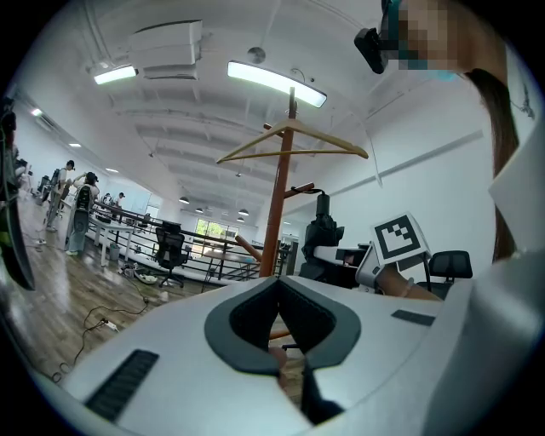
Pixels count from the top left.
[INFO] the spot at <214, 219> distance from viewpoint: 5.05 m
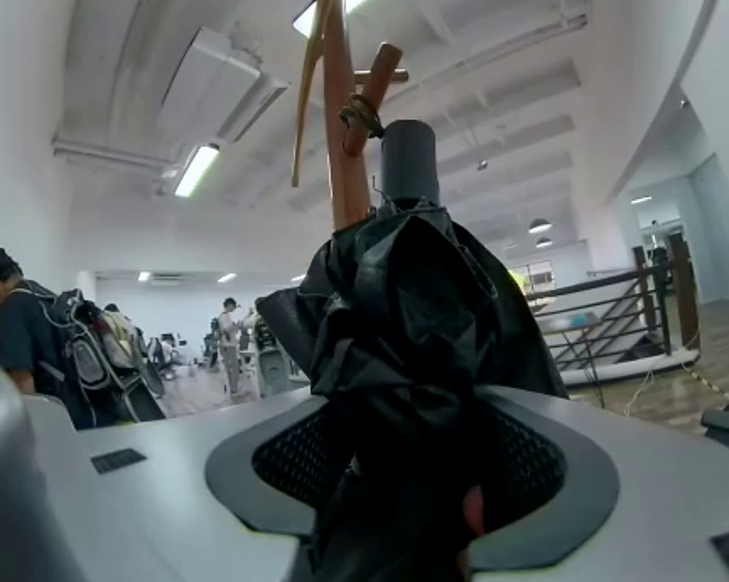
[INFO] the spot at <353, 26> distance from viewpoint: 1.47 m
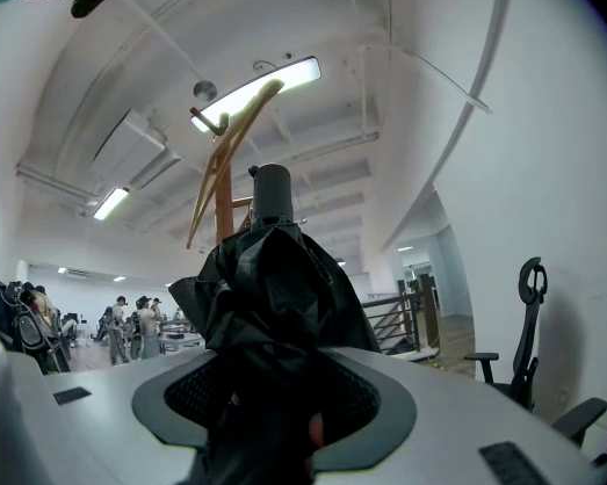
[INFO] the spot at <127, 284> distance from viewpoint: 2.88 m
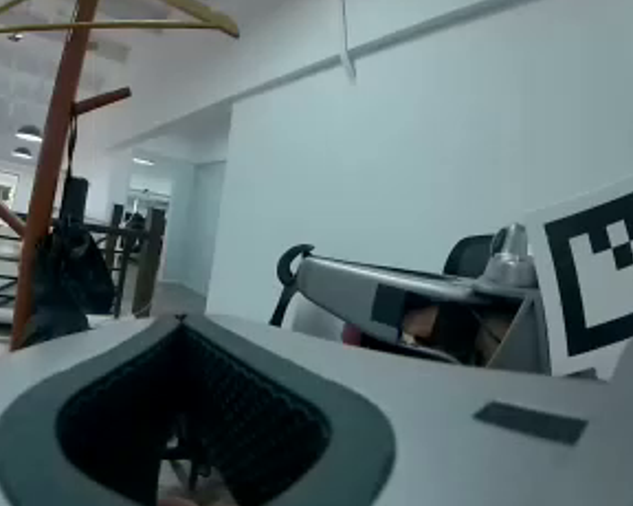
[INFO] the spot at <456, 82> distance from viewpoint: 1.36 m
